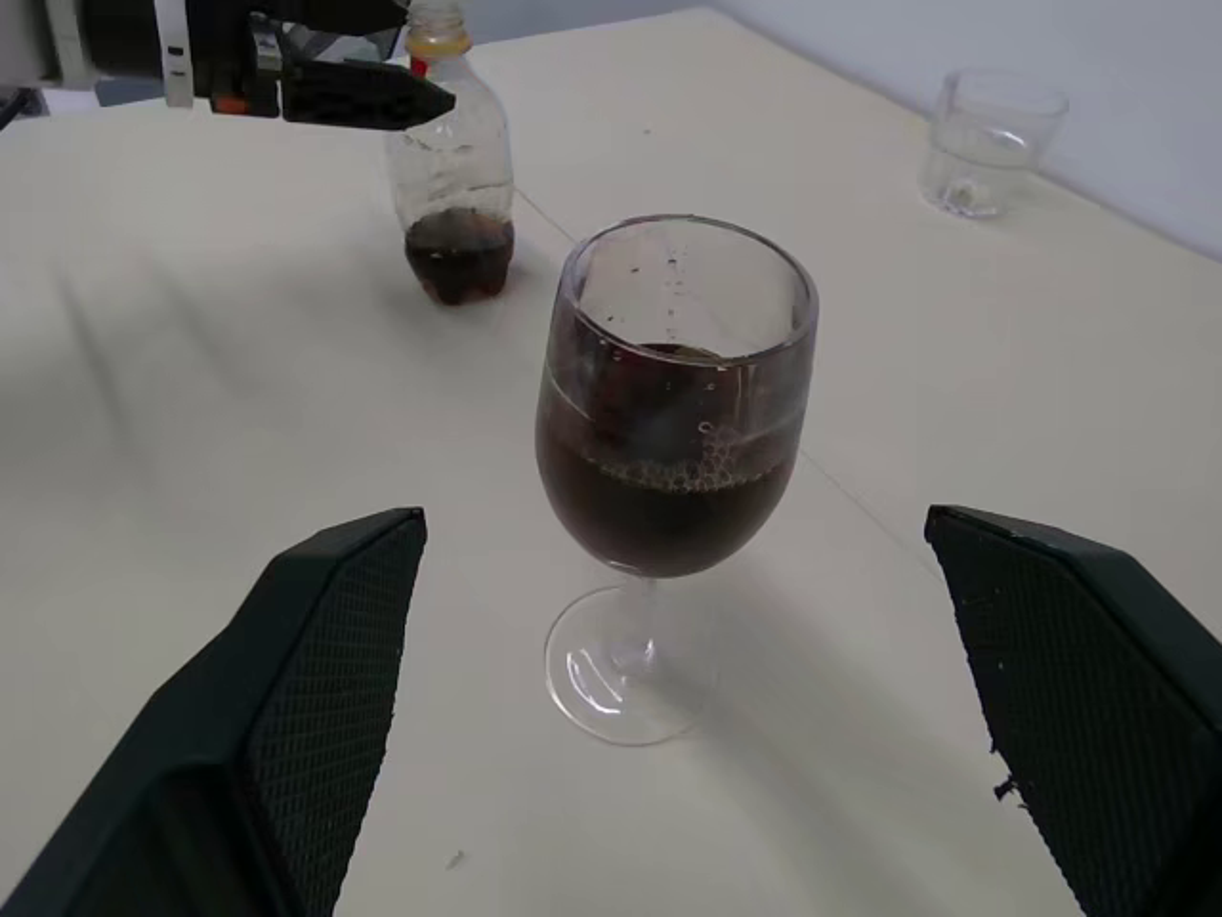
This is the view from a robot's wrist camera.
In reality, the drink at pixel column 461, row 249 is 2.3 in wide.
The camera sees the drink at pixel column 461, row 249 at a depth of 16.9 in.
Looking through the camera, the bottle is about 15.7 in away.
